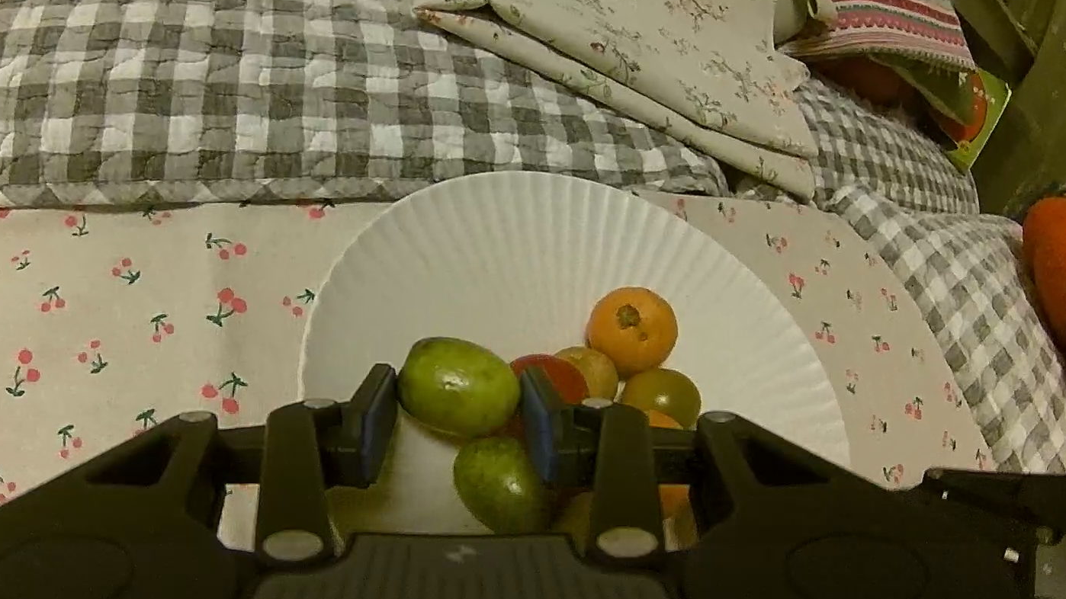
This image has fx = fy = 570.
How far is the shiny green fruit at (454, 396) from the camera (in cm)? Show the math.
True size ≈ 2.8 cm
Edge pixels: (440, 433), (476, 344)
Apparent size = √((476 - 440)² + (433 - 344)²) = 96 px
Depth = focal length · true size / apparent size = 570 · 2.8 / 96 = 16.6 cm
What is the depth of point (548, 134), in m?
0.292
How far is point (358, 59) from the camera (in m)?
0.268
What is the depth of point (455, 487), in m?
0.158
